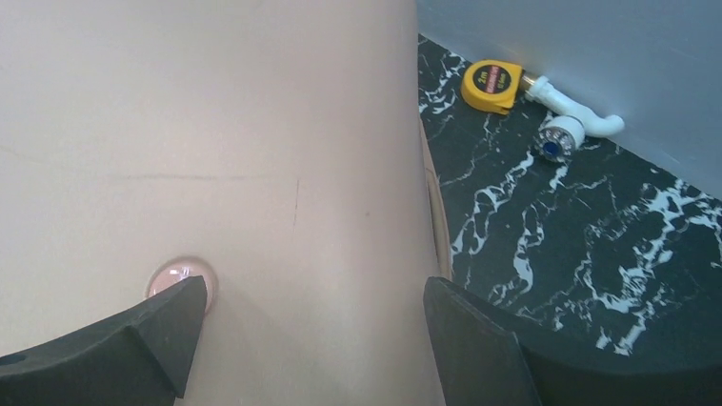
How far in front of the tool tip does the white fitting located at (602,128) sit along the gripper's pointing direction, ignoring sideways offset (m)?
Roughly 0.258 metres ahead of the tips.
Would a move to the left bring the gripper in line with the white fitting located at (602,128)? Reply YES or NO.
NO
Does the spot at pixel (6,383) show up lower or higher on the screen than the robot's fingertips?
In the photo, the spot at pixel (6,383) appears lower than the robot's fingertips.
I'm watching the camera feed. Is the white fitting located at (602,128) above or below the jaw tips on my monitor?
In the 2D image, the white fitting located at (602,128) is above the jaw tips.
